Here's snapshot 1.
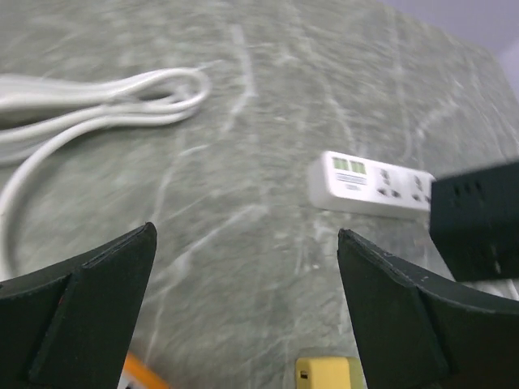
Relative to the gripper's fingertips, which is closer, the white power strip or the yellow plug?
The yellow plug

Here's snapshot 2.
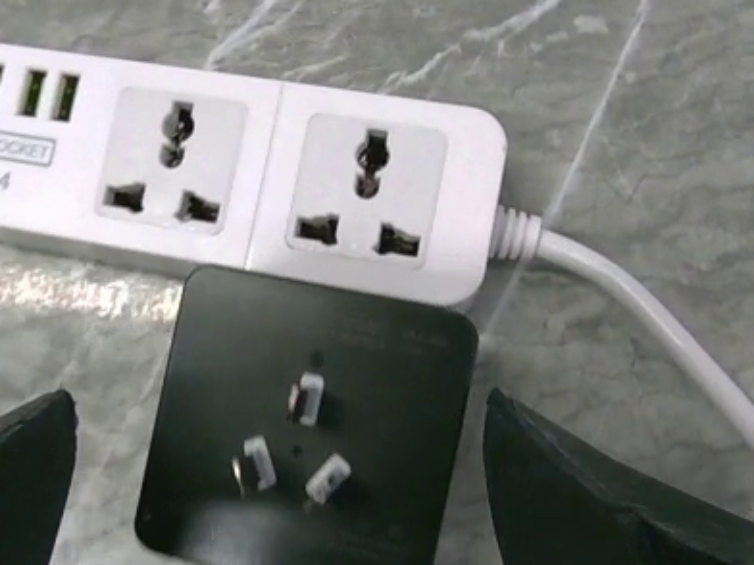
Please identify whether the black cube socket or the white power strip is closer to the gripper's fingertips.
The black cube socket

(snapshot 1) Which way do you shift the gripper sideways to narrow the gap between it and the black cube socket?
Right

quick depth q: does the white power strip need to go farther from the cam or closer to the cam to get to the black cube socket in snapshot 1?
Closer

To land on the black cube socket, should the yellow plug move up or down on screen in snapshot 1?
Up

